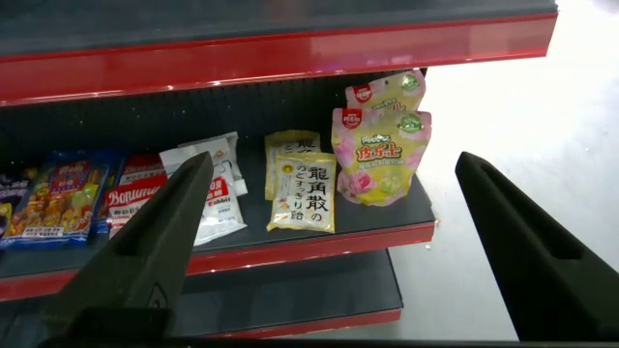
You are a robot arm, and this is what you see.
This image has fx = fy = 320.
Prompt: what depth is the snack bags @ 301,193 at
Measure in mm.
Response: 648mm

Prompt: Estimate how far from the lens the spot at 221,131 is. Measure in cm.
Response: 76.2cm

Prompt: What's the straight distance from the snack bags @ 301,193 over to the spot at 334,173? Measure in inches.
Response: 3.6in

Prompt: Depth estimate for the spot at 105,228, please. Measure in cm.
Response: 62.7cm

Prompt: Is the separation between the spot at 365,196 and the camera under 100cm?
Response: yes

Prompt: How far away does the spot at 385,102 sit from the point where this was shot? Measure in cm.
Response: 58.1cm

